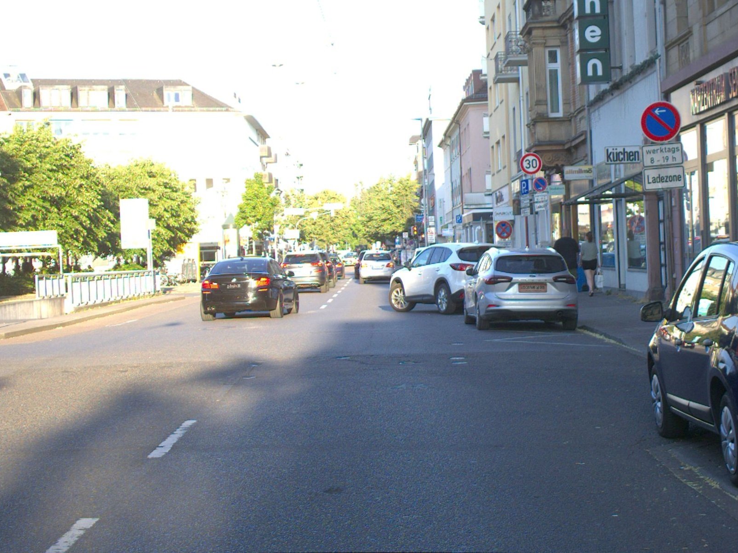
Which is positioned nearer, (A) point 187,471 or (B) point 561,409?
(A) point 187,471

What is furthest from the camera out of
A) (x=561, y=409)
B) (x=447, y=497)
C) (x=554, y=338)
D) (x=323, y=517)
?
(x=554, y=338)

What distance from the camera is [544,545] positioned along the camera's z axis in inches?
322

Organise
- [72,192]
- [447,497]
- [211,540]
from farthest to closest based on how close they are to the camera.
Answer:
[72,192] → [447,497] → [211,540]

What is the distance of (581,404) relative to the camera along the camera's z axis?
14753 mm

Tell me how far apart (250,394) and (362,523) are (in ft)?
25.3

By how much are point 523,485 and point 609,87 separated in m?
34.4

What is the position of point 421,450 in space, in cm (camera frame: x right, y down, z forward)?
(40, 130, 1192)

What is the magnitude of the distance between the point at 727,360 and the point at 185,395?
26.2ft

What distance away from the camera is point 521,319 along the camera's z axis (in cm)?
2789

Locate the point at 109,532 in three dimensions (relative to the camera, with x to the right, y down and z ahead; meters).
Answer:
(-1.40, 1.37, 8.50)

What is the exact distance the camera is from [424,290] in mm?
38385

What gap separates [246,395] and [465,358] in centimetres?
535

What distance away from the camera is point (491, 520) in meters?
8.91

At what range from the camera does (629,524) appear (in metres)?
8.79

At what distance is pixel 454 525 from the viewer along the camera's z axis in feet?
28.8

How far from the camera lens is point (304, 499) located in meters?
9.64

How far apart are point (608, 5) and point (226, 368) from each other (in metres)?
21.1

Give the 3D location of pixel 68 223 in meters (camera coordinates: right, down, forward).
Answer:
(-14.09, -2.46, 74.21)

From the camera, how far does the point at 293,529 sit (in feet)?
28.2

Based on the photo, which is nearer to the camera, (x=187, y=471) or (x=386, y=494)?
(x=386, y=494)

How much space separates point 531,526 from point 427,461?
251 cm

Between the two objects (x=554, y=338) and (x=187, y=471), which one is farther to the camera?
(x=554, y=338)
